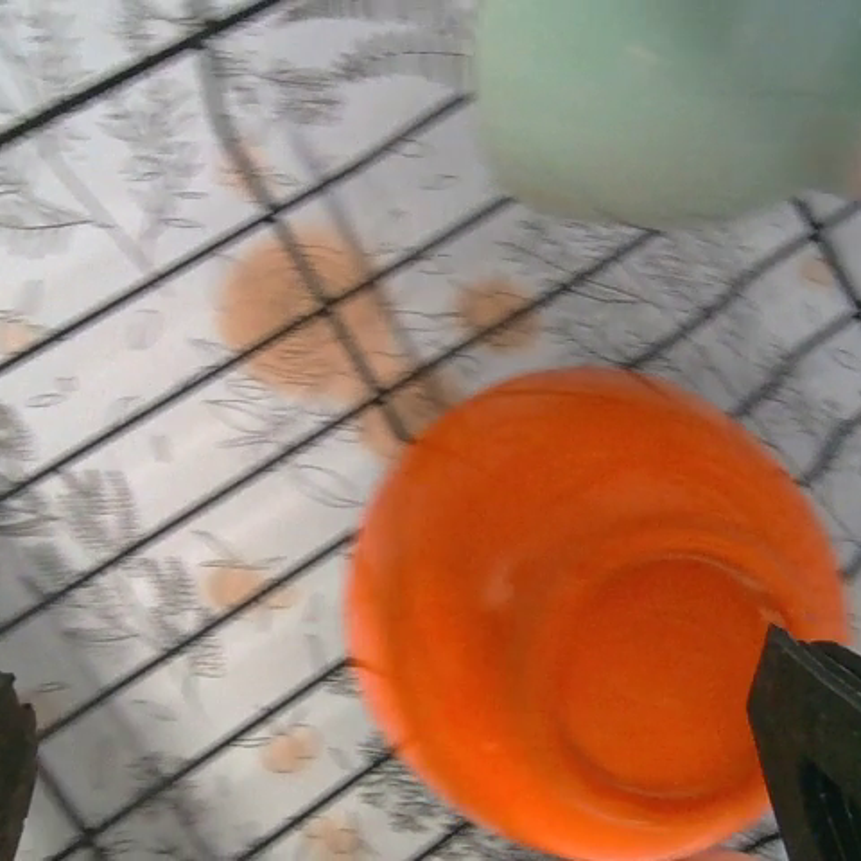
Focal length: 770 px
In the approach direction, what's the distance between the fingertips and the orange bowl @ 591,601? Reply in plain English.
4.7 cm from the fingertips.

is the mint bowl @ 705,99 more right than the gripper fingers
yes

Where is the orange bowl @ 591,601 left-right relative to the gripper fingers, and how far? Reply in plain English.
3.7 cm right to line up with the orange bowl @ 591,601.

